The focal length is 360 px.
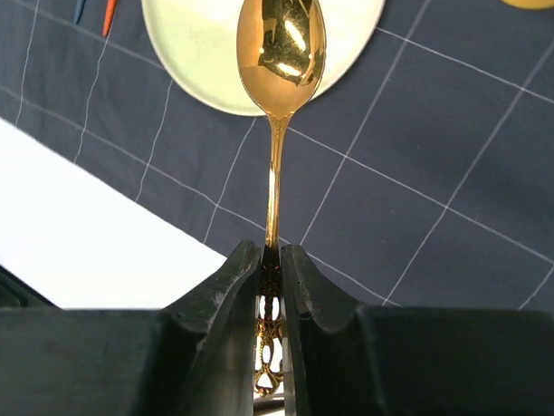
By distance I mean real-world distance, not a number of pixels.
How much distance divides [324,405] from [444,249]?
0.26m

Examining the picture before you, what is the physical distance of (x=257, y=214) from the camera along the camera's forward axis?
12.98 inches

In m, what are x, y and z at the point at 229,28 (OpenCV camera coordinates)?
(-0.040, -0.151, 0.297)

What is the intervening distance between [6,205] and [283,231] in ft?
1.20

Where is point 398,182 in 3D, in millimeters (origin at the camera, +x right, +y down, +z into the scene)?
(98, -20, 284)

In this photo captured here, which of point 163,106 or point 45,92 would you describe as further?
point 45,92

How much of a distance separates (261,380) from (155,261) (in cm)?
27.5

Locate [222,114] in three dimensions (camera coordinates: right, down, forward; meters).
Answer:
(-0.049, -0.084, 0.318)

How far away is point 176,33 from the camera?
0.31 metres

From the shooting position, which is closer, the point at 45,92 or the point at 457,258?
the point at 457,258

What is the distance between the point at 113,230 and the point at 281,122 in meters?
0.32

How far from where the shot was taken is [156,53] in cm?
32.9

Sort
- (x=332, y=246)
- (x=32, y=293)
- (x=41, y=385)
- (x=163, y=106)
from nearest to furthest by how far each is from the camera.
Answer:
(x=41, y=385)
(x=332, y=246)
(x=163, y=106)
(x=32, y=293)

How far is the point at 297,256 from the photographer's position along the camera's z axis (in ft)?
0.39

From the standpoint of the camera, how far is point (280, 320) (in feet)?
0.41

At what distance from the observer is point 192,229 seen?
0.36m

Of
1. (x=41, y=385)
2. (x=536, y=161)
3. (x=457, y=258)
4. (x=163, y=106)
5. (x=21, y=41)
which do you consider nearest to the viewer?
(x=41, y=385)

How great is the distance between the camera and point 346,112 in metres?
0.29

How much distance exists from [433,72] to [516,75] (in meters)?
0.05

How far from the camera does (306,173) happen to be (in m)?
0.31

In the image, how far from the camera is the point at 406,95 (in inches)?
10.61

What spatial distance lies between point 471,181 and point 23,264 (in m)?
0.52
